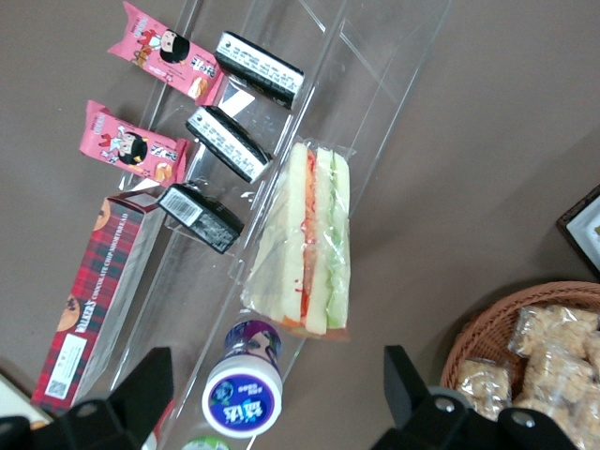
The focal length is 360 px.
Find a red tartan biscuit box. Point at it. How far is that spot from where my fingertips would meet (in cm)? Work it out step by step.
Where the fingertips would meet: at (281, 349), depth ≈ 15.5 cm
Red tartan biscuit box: at (129, 219), depth ≈ 34.4 cm
Ahead = object depth − fingertip depth = 34.4 − 15.5 = 18.9 cm
Right of the fingertips ≈ -15.7 cm
Down from the fingertips ≈ -5.9 cm
Straight-line distance = √(ahead² + right² + down²) = √(18.9² + (-15.7)² + (-5.9)²) = 25.3 cm
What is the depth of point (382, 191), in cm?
46.0
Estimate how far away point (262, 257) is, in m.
0.281
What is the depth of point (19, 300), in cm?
46.9
